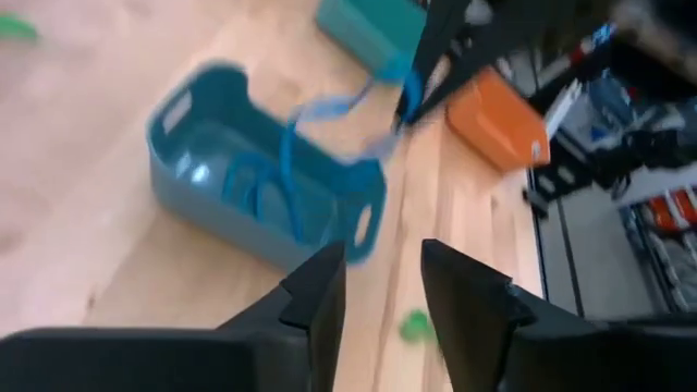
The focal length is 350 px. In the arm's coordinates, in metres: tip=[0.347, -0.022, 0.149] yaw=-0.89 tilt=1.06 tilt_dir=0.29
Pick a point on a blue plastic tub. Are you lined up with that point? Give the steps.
Blue plastic tub: pixel (209, 125)
Going straight down, the gripper lands at: (227, 347)
Error right in the picture ≈ -0.049 m
Error up in the picture ≈ 0.151 m
Picture right, in the arm's axes = (cos(yaw), sin(yaw)) = (cos(-0.89), sin(-0.89)) = (0.629, -0.777)
Picture up, in the arm's axes = (-sin(yaw), cos(yaw)) = (0.777, 0.629)
Move = error right · picture right + error up · picture up = -0.049 · (0.629, -0.777) + 0.151 · (0.777, 0.629) = (0.087, 0.133) m
New position = tip + move = (0.347, -0.022) + (0.087, 0.133) = (0.434, 0.111) m
Length of the move = √(0.087² + 0.133²) = 0.159 m
Lined up (within 0.02 m)? 0.159 ≥ 0.02, so no
